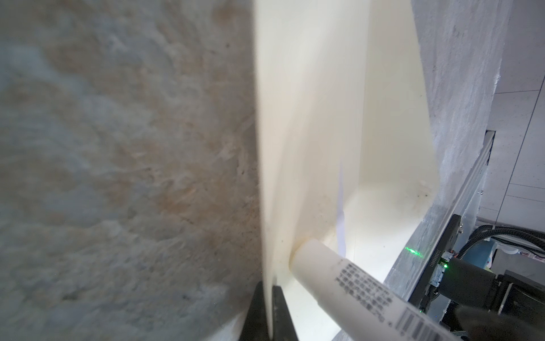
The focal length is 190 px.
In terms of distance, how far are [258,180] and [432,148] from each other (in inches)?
8.18

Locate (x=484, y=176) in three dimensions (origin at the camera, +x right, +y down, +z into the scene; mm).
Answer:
(491, -11, 423)

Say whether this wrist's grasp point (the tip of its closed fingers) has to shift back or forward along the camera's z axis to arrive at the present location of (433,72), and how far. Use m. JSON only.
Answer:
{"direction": "forward", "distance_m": 0.065}

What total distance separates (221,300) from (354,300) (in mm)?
55

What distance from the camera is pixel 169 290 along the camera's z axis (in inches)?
2.63

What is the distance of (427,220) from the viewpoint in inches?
10.29

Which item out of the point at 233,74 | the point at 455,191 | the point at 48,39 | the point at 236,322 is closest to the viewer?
the point at 48,39

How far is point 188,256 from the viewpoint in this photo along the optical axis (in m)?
0.067

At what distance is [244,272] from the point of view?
8.4cm

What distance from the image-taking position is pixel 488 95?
0.968 ft

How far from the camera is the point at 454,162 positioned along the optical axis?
273 millimetres

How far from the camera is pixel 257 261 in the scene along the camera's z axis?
3.43 inches

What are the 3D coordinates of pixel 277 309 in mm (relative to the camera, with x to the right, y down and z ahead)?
(6, 46, 73)

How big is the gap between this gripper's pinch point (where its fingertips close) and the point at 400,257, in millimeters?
213

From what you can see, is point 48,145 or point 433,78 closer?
point 48,145

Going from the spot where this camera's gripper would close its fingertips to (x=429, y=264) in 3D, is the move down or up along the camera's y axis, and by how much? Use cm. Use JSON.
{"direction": "down", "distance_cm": 7.6}

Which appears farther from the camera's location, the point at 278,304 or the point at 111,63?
the point at 278,304

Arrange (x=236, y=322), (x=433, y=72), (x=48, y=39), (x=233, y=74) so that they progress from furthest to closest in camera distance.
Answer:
(x=433, y=72)
(x=236, y=322)
(x=233, y=74)
(x=48, y=39)

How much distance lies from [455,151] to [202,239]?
1.147ft

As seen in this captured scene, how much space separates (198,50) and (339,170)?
0.269 ft

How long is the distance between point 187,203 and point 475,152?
0.510 meters

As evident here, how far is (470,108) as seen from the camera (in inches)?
10.11

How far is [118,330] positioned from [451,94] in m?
0.307

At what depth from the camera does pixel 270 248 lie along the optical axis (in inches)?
3.61

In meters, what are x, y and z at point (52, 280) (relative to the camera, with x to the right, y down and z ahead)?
(-0.054, 0.024, 0.049)

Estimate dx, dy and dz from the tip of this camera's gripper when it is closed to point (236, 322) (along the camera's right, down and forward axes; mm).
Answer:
(-12, 11, -5)

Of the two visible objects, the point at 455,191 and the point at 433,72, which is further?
the point at 455,191
